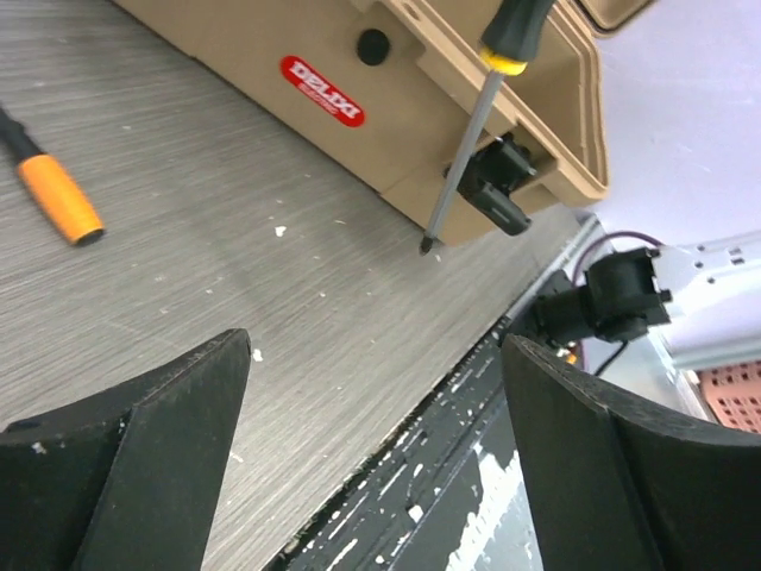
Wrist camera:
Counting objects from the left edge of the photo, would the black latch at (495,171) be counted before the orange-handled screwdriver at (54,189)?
No.
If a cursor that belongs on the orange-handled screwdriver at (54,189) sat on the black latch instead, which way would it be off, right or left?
Right.
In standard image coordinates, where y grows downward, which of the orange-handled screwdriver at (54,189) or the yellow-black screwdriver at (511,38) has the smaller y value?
The yellow-black screwdriver.
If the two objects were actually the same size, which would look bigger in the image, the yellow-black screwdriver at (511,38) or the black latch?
The yellow-black screwdriver.
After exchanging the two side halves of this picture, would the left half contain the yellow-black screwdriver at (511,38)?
Yes.
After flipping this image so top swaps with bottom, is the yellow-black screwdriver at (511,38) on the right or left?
Right.
